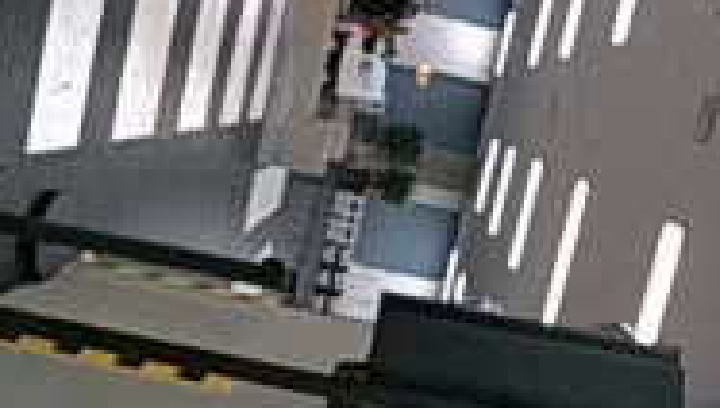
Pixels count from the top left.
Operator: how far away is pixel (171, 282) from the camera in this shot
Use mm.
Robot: 3473
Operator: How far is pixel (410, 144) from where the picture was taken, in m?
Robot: 11.489
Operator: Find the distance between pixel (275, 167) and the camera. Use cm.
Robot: 749.0
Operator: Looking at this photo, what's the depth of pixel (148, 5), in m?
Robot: 3.491
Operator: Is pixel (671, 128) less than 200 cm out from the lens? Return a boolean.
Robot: false
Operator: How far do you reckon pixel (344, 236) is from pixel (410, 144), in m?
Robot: 1.556
